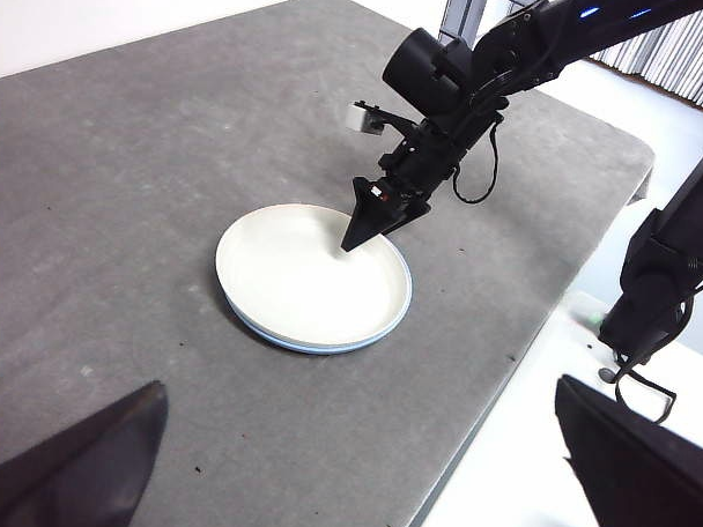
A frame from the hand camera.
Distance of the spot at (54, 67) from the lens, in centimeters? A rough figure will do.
79 centimeters.

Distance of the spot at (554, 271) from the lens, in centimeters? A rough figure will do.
65 centimeters.

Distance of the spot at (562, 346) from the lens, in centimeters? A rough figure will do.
56 centimeters.

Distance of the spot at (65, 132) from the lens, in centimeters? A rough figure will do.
69 centimeters.

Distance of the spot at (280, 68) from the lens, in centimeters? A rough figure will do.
90 centimeters.

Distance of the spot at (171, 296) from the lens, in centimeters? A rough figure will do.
53 centimeters.

